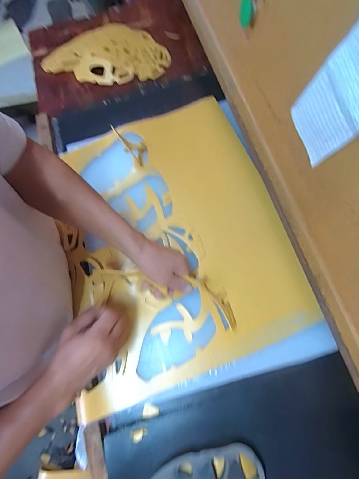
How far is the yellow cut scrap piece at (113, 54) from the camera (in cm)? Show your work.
Edges: (41, 67), (167, 48)
Physical size ≈ 37.2 cm
Size in pixels = sqrt((167 - 41)^2 + (67 - 48)^2) = 127 px
Focal length ≈ 230 px
Depth = focal length * physical size / size in pixels = 230 * 37.2 / 127 = 67.4 cm
